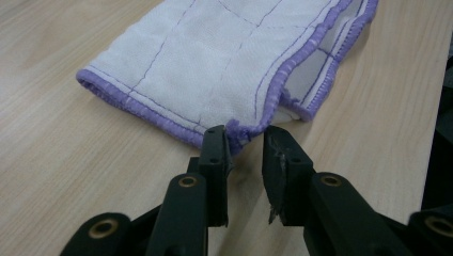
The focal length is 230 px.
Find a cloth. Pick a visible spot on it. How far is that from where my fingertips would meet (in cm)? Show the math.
Where the fingertips would meet: at (246, 143), depth ≈ 11.4 cm
Cloth: at (227, 62), depth ≈ 12.2 cm
Ahead = object depth - fingertip depth = 12.2 - 11.4 = 0.8 cm
Right of the fingertips ≈ -0.9 cm
Down from the fingertips ≈ -4.2 cm
Total distance = sqrt(ahead^2 + right^2 + down^2) = sqrt(0.8^2 + (-0.9)^2 + (-4.2)^2) = 4.4 cm
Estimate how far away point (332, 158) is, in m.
0.117
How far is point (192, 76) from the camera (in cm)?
12.6
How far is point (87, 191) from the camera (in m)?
0.112
